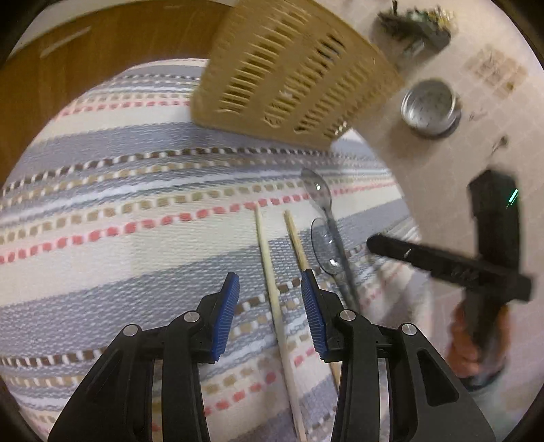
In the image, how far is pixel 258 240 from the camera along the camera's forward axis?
15.8 centimetres

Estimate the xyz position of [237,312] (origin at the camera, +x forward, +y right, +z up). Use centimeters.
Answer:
(12.8, -2.3, -5.7)

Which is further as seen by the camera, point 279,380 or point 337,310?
point 279,380

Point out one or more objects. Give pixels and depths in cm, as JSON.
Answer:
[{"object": "basket", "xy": [289, 68], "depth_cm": 13.3}]

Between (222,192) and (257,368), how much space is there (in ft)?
0.432

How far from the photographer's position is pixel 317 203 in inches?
8.30

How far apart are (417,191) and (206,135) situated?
73.4 centimetres

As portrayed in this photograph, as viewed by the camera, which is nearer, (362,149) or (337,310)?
(337,310)

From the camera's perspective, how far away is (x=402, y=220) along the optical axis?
12.61 inches

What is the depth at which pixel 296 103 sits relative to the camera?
17.2cm

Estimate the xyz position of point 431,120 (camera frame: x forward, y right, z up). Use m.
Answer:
(0.558, 0.620, 0.410)

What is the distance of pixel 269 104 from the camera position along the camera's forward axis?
170 mm

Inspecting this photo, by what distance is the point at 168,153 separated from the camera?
146mm

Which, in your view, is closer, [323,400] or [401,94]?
[323,400]

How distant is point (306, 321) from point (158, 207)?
0.452ft

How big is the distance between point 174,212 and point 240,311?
80 mm

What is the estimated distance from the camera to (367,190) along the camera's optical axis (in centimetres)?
28.5

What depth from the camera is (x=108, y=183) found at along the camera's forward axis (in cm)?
11.2
